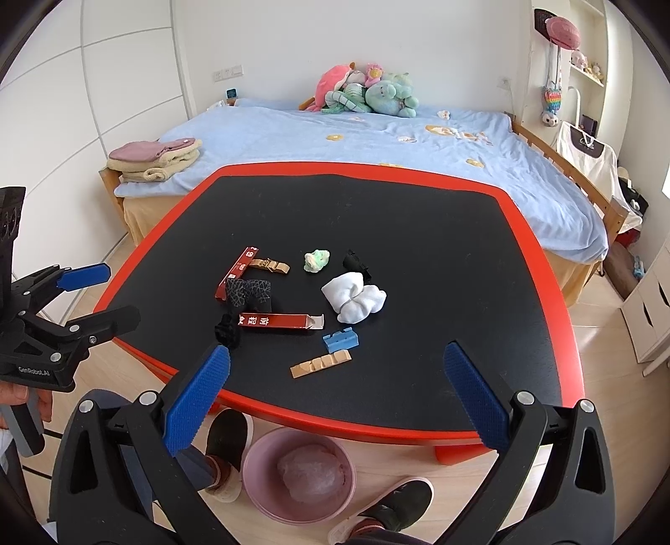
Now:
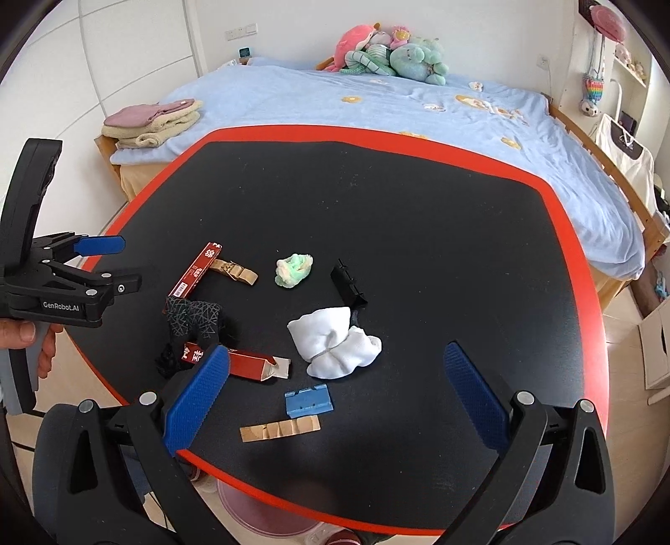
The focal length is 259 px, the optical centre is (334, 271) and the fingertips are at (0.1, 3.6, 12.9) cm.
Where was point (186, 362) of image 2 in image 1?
[243, 326]
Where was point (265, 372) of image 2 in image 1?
[308, 323]
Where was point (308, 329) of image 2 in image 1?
[337, 286]
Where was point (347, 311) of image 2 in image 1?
[361, 275]
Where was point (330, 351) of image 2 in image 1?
[353, 299]
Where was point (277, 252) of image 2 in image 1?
[300, 253]
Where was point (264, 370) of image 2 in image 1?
[307, 322]
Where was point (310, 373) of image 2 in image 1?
[340, 320]
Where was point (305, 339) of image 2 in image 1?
[336, 293]
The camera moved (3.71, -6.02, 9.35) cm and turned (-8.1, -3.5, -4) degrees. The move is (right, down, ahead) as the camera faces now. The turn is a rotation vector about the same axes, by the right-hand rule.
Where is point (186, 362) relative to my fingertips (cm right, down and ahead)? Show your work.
Match in image 1: (243, 326)
Lens distortion: too large to triangulate
Estimated depth ≈ 18.3 cm
Right of the camera ≈ -12.5 cm
Down from the camera ≈ 7.6 cm
Offset = (right, down, depth) − fingertips = (-12.5, 7.6, 18.3) − (0.1, 3.6, 12.9) = (-12.6, 4.0, 5.4) cm
Between the fingers? no
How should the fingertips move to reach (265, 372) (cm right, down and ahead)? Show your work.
Match in image 1: (308, 323)
Lens distortion: too large to triangulate
Estimated depth ≈ 17.5 cm
Right of the camera ≈ -5.1 cm
Down from the camera ≈ 7.4 cm
Offset = (right, down, depth) − fingertips = (-5.1, 7.4, 17.5) − (0.1, 3.6, 12.9) = (-5.2, 3.8, 4.6) cm
Between the fingers? no
